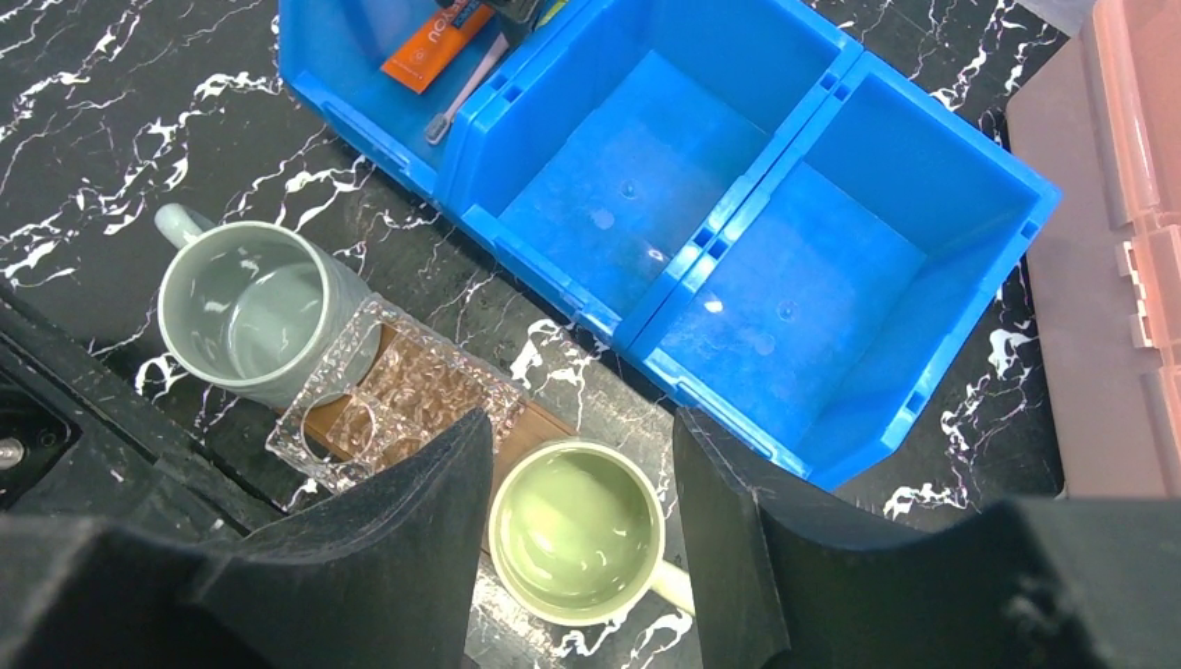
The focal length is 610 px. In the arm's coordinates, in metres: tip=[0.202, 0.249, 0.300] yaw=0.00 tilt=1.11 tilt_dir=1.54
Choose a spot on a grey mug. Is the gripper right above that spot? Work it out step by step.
Grey mug: pixel (259, 296)
Going straight down, the gripper lands at: (557, 451)
Gap right in the image ~ -0.194 m
Gap up in the image ~ 0.104 m
Image right, in the arm's axes = (cos(yaw), sin(yaw)) = (cos(0.00), sin(0.00)) = (1.000, 0.000)
Image up, in the arm's axes = (-sin(yaw), cos(yaw)) = (0.000, 1.000)
Move = gap right * image right + gap up * image up = -0.194 * (1.000, 0.000) + 0.104 * (0.000, 1.000) = (-0.194, 0.104) m
Goal = tip + move = (0.202, 0.249) + (-0.194, 0.104) = (0.008, 0.353) m
Length of the move = sqrt((-0.194)**2 + 0.104**2) = 0.220 m
Lined up (within 0.02 m)? 0.220 >= 0.02, so no
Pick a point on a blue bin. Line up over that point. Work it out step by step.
Blue bin: pixel (805, 333)
Going straight down, the gripper lands at: (557, 451)
Gap right in the image ~ 0.187 m
Gap up in the image ~ 0.091 m
Image right, in the arm's axes = (cos(yaw), sin(yaw)) = (cos(0.00), sin(0.00)) = (1.000, 0.000)
Image up, in the arm's axes = (-sin(yaw), cos(yaw)) = (0.000, 1.000)
Move = gap right * image right + gap up * image up = 0.187 * (1.000, 0.000) + 0.091 * (0.000, 1.000) = (0.187, 0.091) m
Goal = tip + move = (0.202, 0.249) + (0.187, 0.091) = (0.389, 0.340) m
Length of the move = sqrt(0.187**2 + 0.091**2) = 0.208 m
Already lined up (within 0.02 m)? 0.208 >= 0.02, so no
